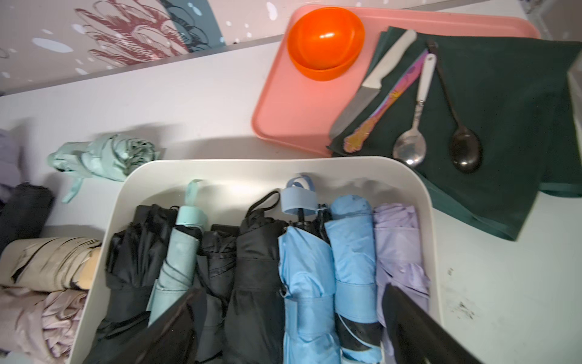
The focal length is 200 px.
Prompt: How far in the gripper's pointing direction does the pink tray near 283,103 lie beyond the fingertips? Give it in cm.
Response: 30.0 centimeters ahead.

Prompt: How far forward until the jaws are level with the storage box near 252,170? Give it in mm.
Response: 180 millimeters more.

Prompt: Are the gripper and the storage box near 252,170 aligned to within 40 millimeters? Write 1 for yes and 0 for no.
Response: 0

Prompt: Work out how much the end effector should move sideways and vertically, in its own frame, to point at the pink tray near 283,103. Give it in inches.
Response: Go 0.7 inches left and 1.6 inches up.

